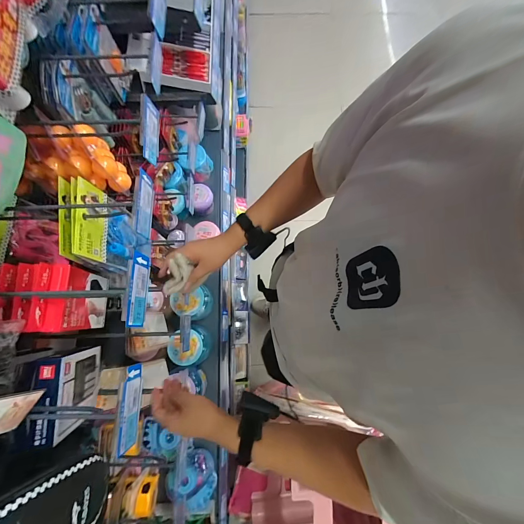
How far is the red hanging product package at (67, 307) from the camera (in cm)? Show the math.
Edge pixels: (30, 299), (106, 299)
True span: about 13.1 cm
Span in pixels = 106 - 30 = 76 px
Focal length: about 270 px
Depth = focal length * true span / span in pixels = 270 * 13.1 / 76 = 46.5 cm
